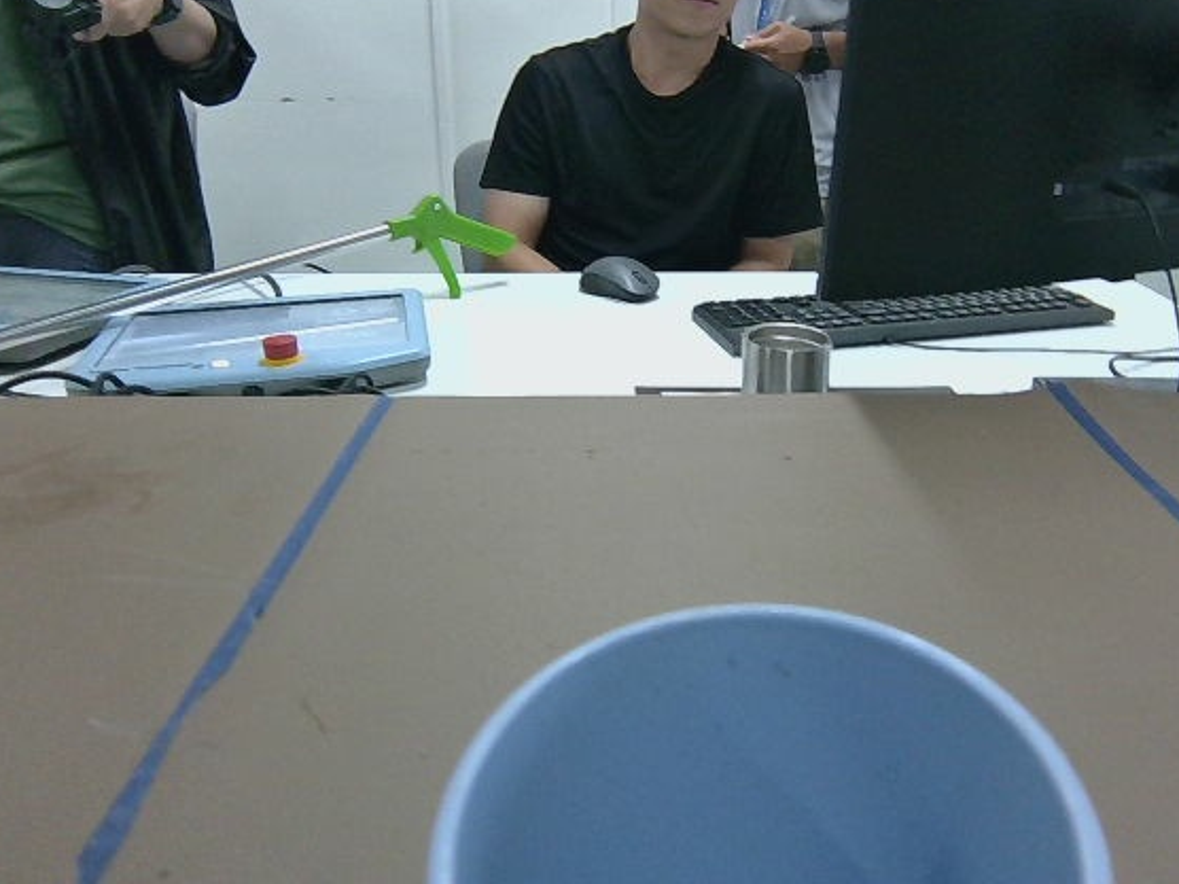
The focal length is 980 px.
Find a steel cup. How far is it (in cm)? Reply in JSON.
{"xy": [789, 357], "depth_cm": 61.9}
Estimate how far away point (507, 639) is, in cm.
36.0
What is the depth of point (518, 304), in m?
1.120
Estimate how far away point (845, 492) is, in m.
0.472
